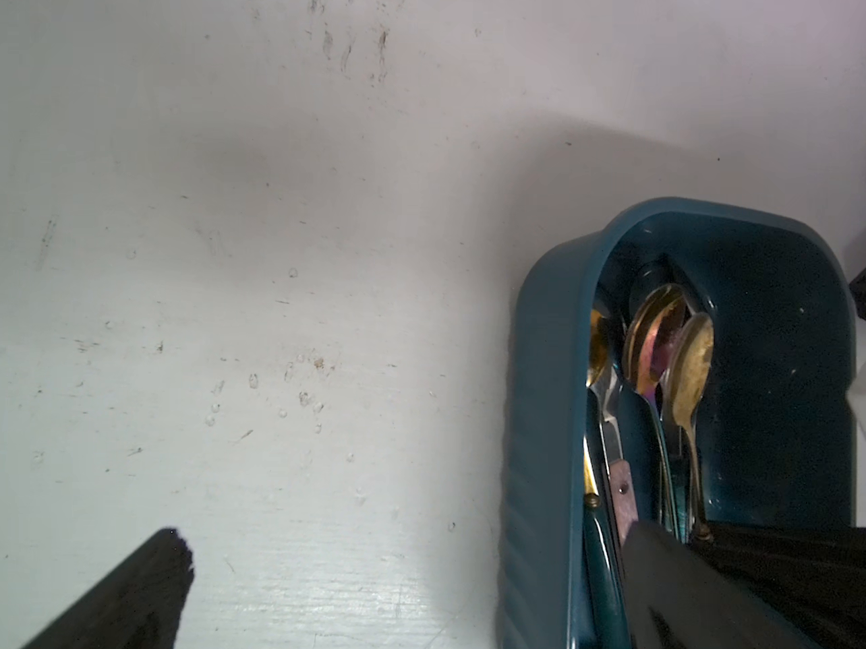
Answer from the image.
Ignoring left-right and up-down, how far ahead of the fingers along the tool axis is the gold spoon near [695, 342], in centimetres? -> About 12.6 centimetres.
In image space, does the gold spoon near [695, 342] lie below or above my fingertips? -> Above.
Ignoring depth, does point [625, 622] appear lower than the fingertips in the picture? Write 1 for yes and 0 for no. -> 1.
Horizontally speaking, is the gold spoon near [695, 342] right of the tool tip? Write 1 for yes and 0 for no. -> 1
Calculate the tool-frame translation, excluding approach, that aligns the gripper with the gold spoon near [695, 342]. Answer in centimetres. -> 13.9 centimetres to the right, then 3.4 centimetres down.
